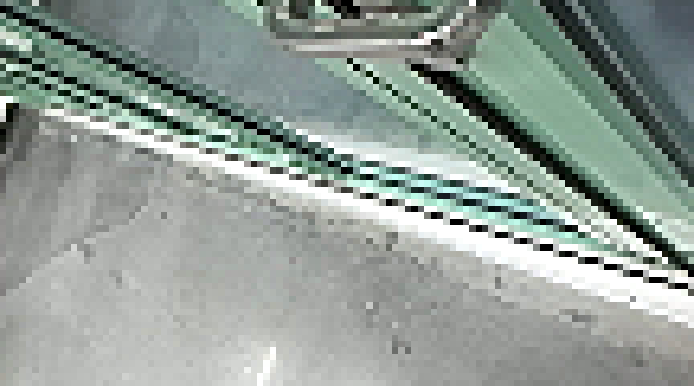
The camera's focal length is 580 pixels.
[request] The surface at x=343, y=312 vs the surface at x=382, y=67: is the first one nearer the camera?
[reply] No
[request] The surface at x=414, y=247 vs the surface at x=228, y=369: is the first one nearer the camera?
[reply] Yes
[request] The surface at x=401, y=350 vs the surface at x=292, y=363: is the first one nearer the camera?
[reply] Yes
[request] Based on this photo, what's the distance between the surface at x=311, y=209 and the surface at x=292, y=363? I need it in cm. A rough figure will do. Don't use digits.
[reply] Forty-eight centimetres
